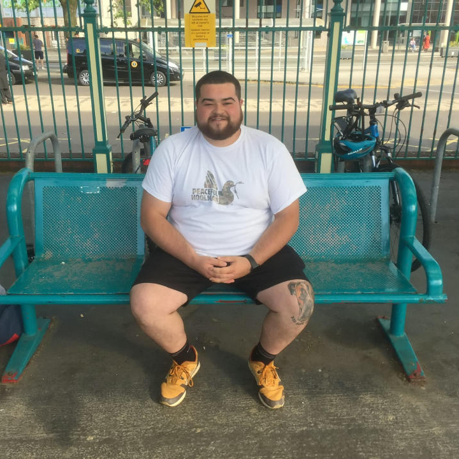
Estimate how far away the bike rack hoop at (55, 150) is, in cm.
368.6
